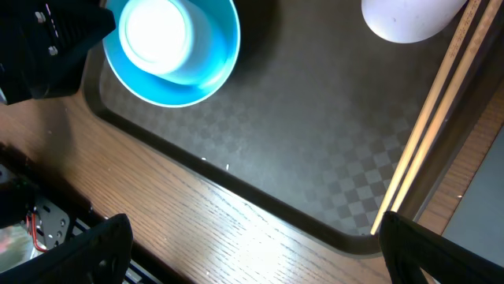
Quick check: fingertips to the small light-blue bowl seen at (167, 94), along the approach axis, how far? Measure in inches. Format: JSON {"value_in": 6.9}
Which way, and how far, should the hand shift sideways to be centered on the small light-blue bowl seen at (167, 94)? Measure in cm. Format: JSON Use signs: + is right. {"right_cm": -8.2}
